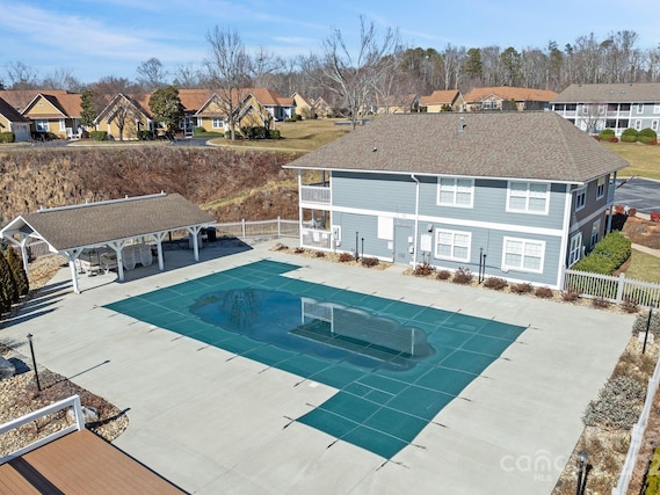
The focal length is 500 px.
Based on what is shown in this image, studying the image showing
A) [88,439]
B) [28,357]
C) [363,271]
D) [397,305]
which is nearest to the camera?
[88,439]

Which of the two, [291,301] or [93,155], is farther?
[93,155]

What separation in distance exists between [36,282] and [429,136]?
2186cm

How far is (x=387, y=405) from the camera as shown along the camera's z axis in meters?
13.9

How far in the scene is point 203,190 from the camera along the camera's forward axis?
4819 centimetres

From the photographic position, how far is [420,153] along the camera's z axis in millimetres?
26338

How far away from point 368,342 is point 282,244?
14.8m

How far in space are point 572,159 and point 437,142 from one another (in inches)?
283

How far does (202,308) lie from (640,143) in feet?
204

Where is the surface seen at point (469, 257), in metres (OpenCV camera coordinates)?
(6.84, 0.51, 24.60)

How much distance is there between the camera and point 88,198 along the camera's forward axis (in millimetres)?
45020

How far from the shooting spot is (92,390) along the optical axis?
48.8 feet

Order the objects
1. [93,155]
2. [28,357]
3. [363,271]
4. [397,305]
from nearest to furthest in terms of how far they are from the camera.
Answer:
[28,357] → [397,305] → [363,271] → [93,155]

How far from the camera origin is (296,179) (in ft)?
158

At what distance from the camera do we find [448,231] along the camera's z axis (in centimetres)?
2506

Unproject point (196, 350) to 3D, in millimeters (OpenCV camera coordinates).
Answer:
(-4640, 3592, 17491)

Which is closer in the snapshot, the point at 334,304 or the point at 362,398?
the point at 362,398

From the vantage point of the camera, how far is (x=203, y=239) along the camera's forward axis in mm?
32317

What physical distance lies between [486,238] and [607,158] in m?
8.57

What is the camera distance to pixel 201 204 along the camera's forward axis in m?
46.2

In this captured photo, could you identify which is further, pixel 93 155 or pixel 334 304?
pixel 93 155

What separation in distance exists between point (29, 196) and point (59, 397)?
37394mm

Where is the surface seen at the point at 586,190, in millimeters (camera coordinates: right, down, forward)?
(12205, -2705, 23793)
